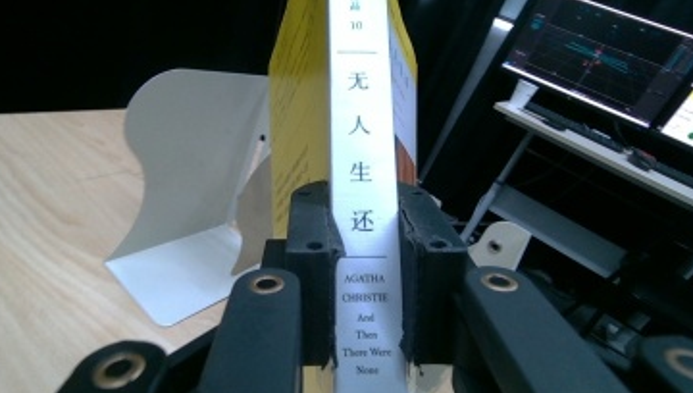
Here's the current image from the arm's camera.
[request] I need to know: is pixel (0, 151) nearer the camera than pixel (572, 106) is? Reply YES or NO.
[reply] YES.
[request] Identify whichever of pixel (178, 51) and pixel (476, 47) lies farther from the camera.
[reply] Pixel (476, 47).
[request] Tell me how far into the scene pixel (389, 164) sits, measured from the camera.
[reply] 9 centimeters.
